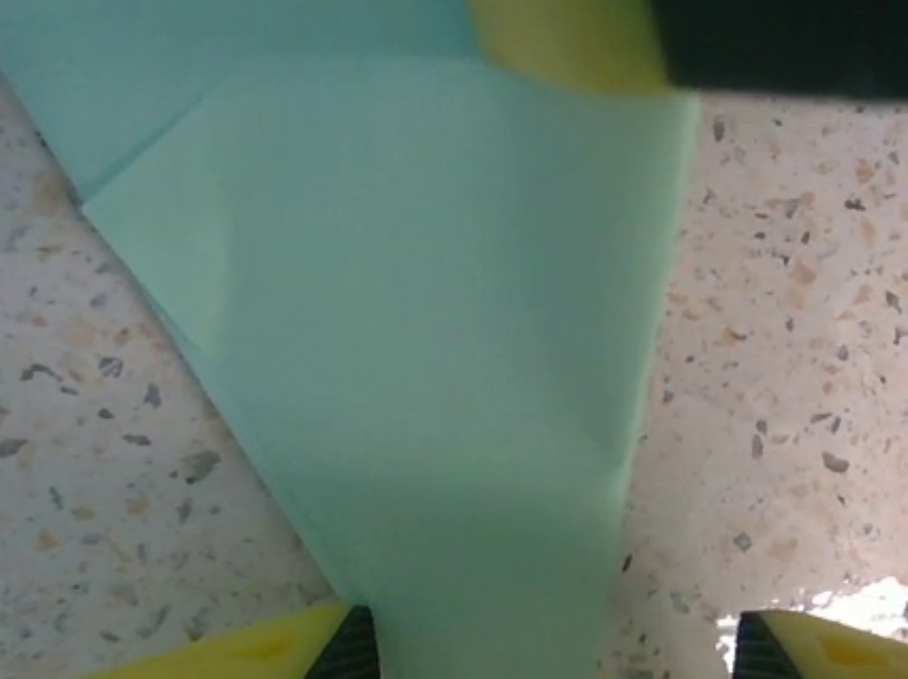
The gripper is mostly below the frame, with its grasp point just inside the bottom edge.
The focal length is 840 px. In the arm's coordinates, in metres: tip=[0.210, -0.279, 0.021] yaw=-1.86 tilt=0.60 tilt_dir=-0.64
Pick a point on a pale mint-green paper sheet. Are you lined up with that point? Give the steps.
Pale mint-green paper sheet: at (396, 242)
Spot straight below the gripper: (534, 620)
Gap right in the picture ≈ -0.018 m
Gap up in the picture ≈ 0.048 m
Picture right, in the arm's axes = (cos(yaw), sin(yaw)) = (cos(-1.86), sin(-1.86)) = (-0.285, -0.958)
Picture up, in the arm's axes = (-sin(yaw), cos(yaw)) = (0.958, -0.285)
Move = gap right × picture right + gap up × picture up = -0.018 × (-0.285, -0.958) + 0.048 × (0.958, -0.285) = (0.051, 0.004) m
Goal = tip + move = (0.210, -0.279) + (0.051, 0.004) = (0.261, -0.275) m
Length of the move = √(0.051² + 0.004²) = 0.051 m
Lined up (within 0.02 m)? 0.051 ≥ 0.02, so no
